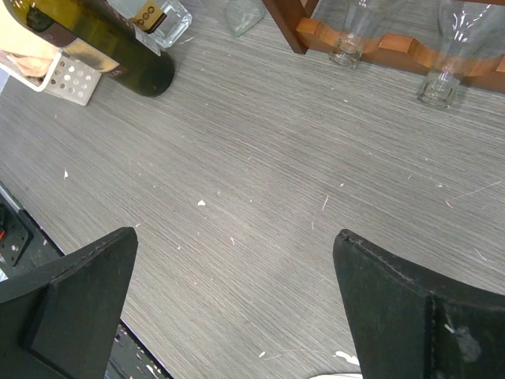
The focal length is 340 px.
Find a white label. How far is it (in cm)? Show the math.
Position in the image: (144, 39)
Opposite edges: (135, 31), (160, 52)
Size in pixels = √((160 - 135)² + (52 - 31)²) = 33 px
Actual size ≈ 4.2 cm
Distance from the camera = focal length · actual size / size in pixels = 340 · 4.2 / 33 = 43.3 cm
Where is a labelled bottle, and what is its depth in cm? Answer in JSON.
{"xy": [81, 25], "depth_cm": 35.9}
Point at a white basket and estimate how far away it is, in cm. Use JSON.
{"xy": [69, 82], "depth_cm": 52.6}
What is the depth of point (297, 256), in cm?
35.7
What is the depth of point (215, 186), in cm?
42.0
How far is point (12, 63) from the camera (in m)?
0.593
